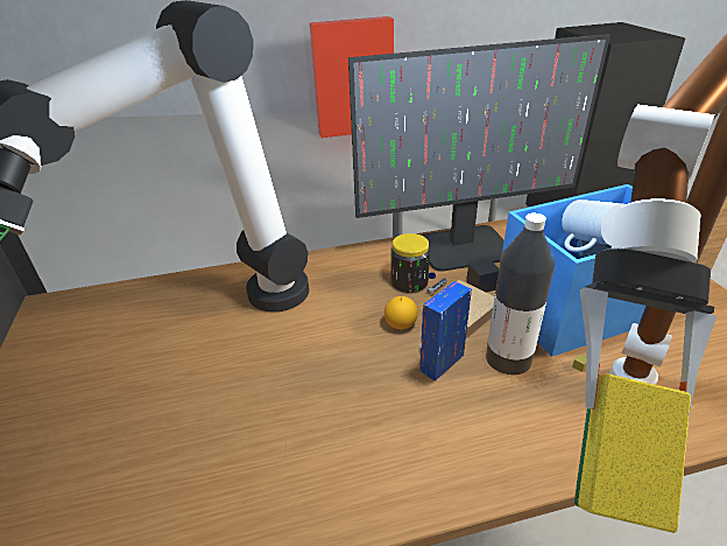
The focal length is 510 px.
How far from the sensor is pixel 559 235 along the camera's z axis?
3.582 ft

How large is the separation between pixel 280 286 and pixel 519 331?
521mm

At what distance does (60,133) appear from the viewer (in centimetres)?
80.4

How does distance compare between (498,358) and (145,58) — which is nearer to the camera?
(145,58)

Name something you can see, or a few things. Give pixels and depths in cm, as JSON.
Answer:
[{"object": "box", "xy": [444, 329], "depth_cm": 88.3}, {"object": "sponge", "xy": [634, 453], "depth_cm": 39.4}, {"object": "cube", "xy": [482, 274], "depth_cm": 112.6}, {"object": "mug", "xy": [590, 223], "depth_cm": 96.9}]

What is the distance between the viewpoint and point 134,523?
732 mm

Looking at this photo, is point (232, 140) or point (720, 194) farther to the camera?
point (232, 140)

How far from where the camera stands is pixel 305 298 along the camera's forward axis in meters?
1.16

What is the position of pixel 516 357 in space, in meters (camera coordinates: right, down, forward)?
(0.281, 0.156, 0.923)

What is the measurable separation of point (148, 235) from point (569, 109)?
7.386ft

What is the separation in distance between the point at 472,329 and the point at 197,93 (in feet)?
2.23

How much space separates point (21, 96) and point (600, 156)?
223.0 centimetres

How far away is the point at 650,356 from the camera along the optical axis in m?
0.84

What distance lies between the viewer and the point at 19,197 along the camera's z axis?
769 millimetres

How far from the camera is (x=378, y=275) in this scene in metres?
1.23

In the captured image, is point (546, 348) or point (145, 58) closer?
point (145, 58)

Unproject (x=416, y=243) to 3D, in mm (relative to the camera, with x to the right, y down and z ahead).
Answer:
(119, -65, 1132)

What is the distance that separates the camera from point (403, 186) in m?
1.17
